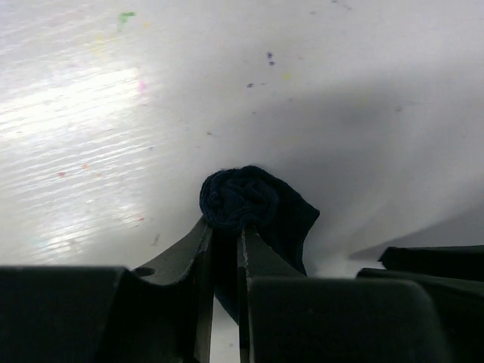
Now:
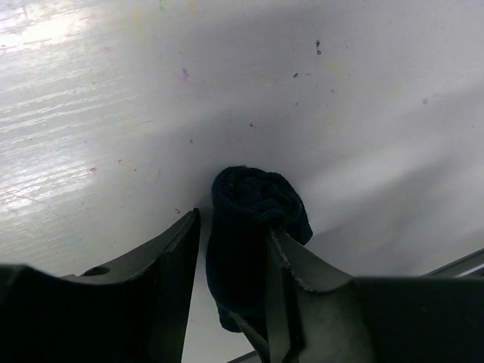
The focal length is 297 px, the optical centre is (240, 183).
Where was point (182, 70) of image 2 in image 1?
[140, 83]
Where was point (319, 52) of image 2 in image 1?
[272, 63]
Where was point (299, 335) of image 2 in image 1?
on the gripper
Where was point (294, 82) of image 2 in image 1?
[250, 92]
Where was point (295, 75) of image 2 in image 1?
[249, 85]
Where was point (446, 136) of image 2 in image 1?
[430, 146]
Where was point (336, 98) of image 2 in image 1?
[296, 107]
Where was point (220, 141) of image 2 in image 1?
[179, 148]
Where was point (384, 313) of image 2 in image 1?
on the gripper
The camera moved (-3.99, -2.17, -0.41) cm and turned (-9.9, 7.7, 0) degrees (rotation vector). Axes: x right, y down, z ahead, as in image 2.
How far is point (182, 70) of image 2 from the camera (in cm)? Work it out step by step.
Same point in image 1: (140, 83)
Lens distortion: small
Corrected for the turn = (140, 83) rotated by (9.9, -7.7, 0) degrees = (83, 13)
Shift in x = 83 - 182 = -99 px
Pixels from centre = 83 - 240 = -157 px
Depth = (focal length * move right - pixels from centre * move ahead) / shift = (297 * (-3.99) - (-157) * (-0.41)) / (-99) = (-1185.03 - 64.37) / (-99) = -1249.4 / (-99) = 12.6 cm
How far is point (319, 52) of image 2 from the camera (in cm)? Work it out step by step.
Same point in image 1: (272, 63)
Lens distortion: small
Corrected for the turn = (272, 63) rotated by (9.9, -7.7, 0) degrees = (233, -1)
Shift in x = 233 - 319 = -86 px
Pixels from centre = 233 - 240 = -7 px
Depth = (focal length * move right - pixels from centre * move ahead) / shift = (297 * (-3.99) - (-7) * (-0.41)) / (-86) = (-1185.03 - 2.87) / (-86) = -1187.9 / (-86) = 13.8 cm
